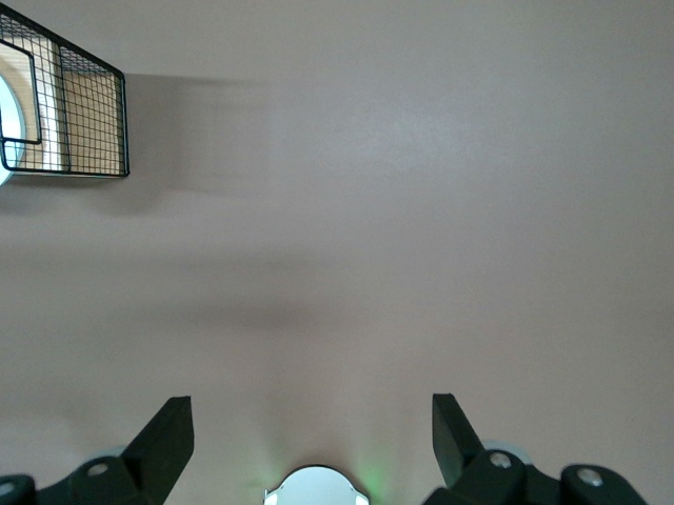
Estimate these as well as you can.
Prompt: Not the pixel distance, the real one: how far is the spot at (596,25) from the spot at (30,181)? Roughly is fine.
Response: about 91 centimeters

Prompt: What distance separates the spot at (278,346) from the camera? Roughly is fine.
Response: about 69 centimeters

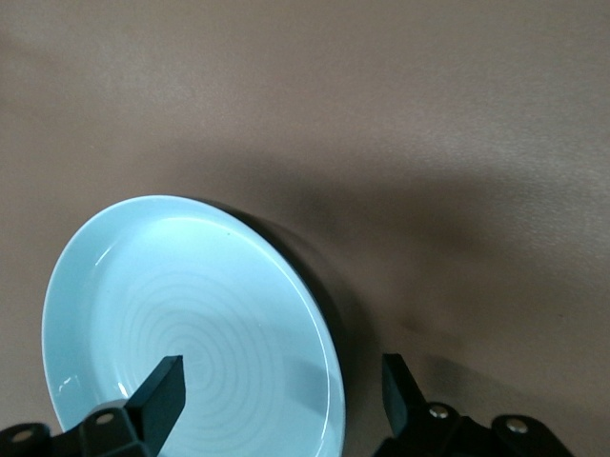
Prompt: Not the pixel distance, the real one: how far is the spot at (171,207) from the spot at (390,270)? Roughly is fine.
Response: about 11 centimeters

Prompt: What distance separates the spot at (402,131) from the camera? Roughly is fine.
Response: about 15 centimeters

